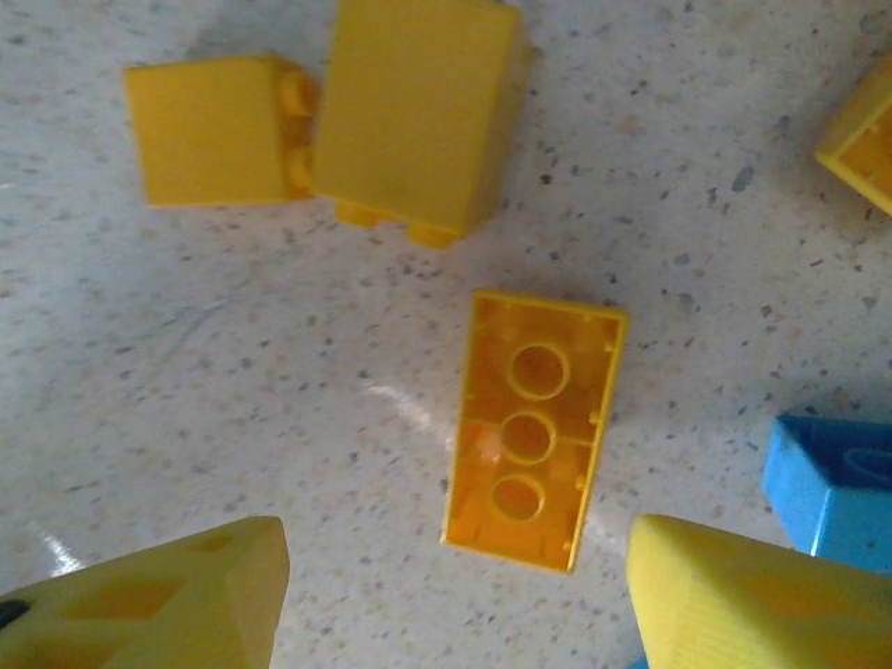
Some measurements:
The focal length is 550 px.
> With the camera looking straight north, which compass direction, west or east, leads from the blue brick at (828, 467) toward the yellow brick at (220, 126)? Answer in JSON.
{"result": "west"}
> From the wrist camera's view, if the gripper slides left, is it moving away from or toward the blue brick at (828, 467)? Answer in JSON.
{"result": "away from"}
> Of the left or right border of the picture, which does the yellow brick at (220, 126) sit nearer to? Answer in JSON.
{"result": "left"}
